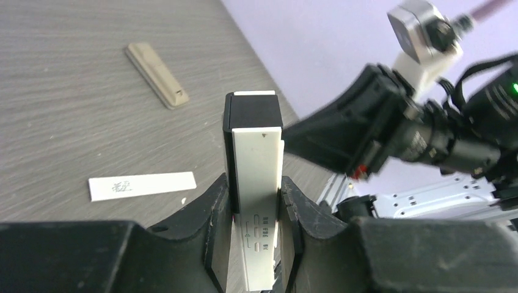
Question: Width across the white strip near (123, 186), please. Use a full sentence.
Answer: To grasp the white strip near (123, 186), the gripper must open about 0.027 m.

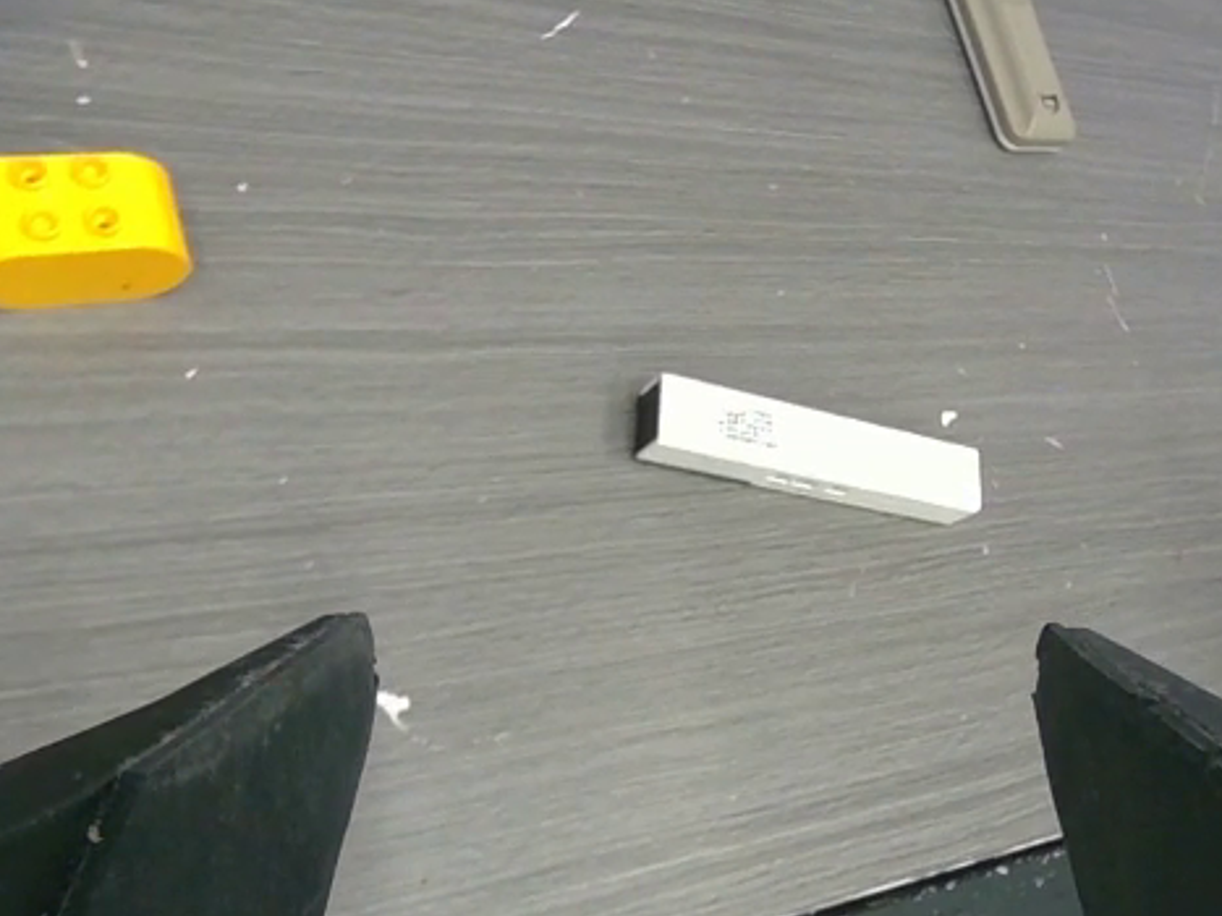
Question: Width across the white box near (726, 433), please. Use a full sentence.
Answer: To grasp the white box near (726, 433), the gripper must open about 0.034 m.

